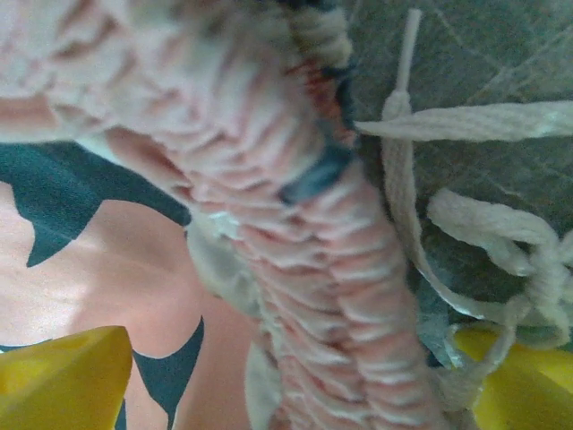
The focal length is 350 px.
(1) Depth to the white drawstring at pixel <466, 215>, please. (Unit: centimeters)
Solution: I'd estimate 7.2 centimeters.
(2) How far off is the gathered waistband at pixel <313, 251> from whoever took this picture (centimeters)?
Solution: About 6.1 centimeters.
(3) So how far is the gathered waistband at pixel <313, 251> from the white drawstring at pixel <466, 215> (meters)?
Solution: About 0.034 meters apart.
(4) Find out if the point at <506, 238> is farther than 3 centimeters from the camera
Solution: Yes.
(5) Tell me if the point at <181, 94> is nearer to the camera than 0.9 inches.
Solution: No.
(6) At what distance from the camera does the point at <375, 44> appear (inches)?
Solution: I'd estimate 2.6 inches.
